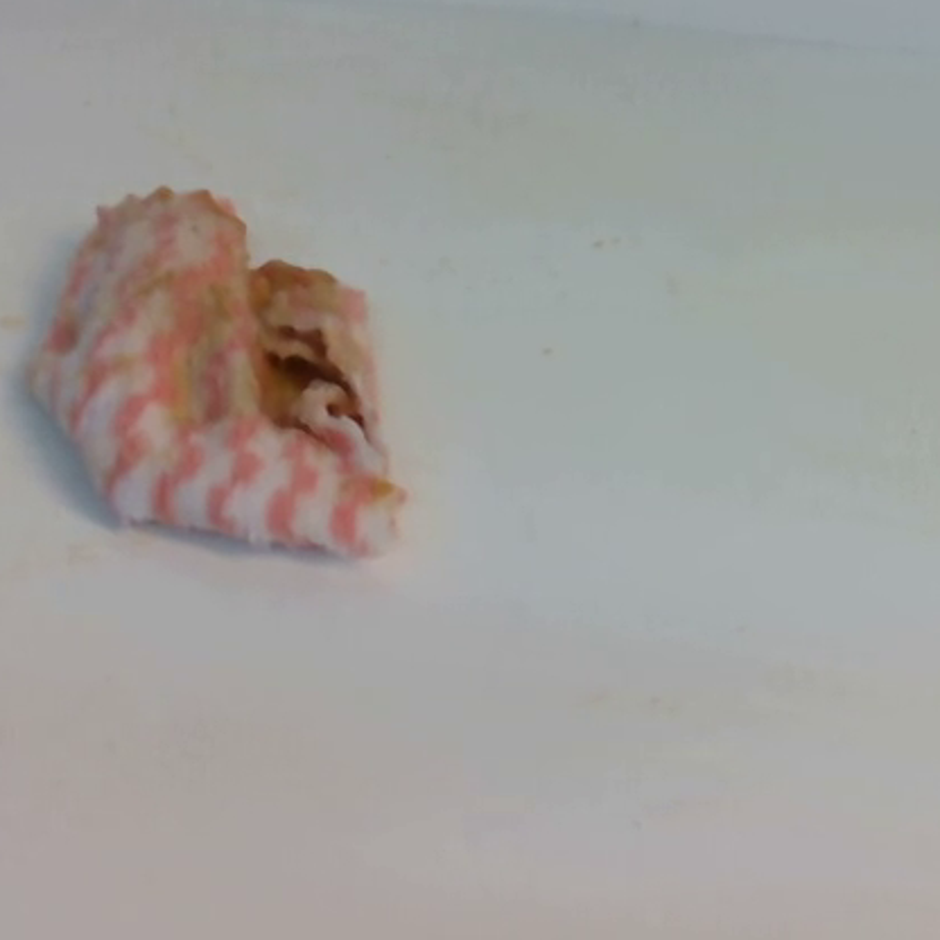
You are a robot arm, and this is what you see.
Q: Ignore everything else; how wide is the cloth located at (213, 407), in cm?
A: Measured across, the cloth located at (213, 407) comes to 9.0 centimetres.
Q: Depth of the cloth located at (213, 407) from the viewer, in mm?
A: Relative to the camera, the cloth located at (213, 407) sits at a depth of 336 millimetres.
